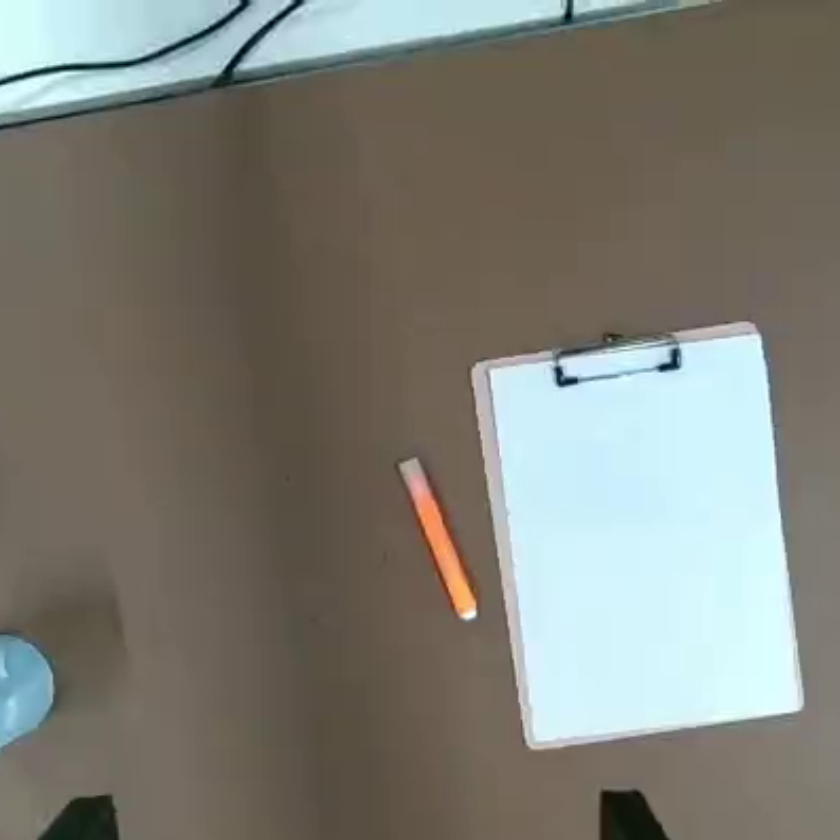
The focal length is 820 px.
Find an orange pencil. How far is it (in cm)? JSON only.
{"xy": [420, 491], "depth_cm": 63.6}
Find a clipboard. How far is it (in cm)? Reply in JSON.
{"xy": [627, 443], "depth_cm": 63.3}
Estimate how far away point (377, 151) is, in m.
0.625
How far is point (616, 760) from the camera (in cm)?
64.9
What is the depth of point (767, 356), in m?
0.627
